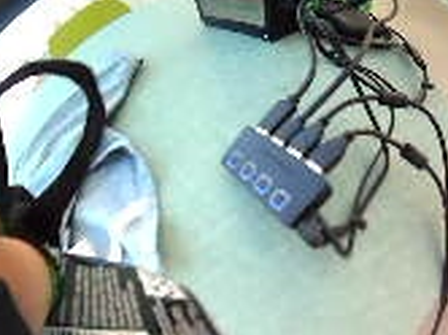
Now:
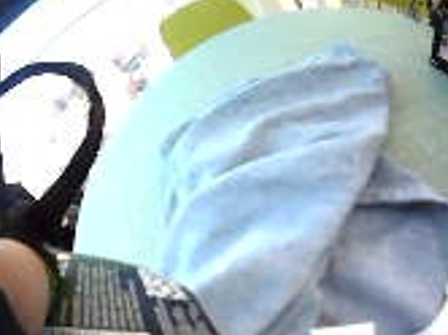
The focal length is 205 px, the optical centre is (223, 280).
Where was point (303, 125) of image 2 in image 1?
[67, 132]
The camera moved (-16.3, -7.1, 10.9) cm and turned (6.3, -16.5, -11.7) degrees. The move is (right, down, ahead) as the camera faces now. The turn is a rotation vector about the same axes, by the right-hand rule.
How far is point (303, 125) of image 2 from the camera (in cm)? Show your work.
Same point in image 1: (67, 132)
Lens distortion: too large to triangulate
Depth ≈ 13.2 cm
